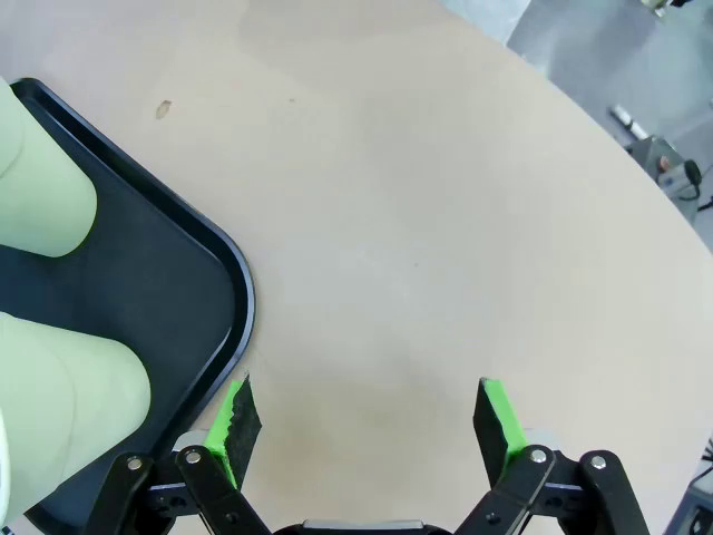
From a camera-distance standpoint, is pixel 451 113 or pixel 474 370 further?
pixel 451 113

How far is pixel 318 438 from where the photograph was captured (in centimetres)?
23.8

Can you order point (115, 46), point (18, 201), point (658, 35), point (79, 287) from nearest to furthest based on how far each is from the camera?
point (18, 201)
point (79, 287)
point (115, 46)
point (658, 35)

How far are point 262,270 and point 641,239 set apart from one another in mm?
312

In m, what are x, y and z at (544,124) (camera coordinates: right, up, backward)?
(0.152, 0.127, -0.297)

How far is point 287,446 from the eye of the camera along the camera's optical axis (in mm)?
235

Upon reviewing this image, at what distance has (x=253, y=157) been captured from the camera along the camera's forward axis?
0.854 ft

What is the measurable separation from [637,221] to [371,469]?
0.30 m

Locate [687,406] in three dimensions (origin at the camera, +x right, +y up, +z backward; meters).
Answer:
(0.308, -0.122, -0.278)

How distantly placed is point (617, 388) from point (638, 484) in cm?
10.0

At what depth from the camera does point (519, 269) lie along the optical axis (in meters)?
0.27

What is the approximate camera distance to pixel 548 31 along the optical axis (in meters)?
1.40

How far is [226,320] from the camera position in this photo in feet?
0.78

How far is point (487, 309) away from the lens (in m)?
0.27

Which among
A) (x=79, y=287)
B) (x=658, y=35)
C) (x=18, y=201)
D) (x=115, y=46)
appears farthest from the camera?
(x=658, y=35)

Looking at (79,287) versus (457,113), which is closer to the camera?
(79,287)

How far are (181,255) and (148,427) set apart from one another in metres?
0.11

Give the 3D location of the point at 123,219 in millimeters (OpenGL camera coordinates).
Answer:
(-162, 39, -239)

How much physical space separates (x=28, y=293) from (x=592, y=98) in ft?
5.95

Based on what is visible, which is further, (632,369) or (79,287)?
(632,369)

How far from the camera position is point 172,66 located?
0.864 ft

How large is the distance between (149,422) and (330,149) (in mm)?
217

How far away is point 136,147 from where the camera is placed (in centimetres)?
25.0
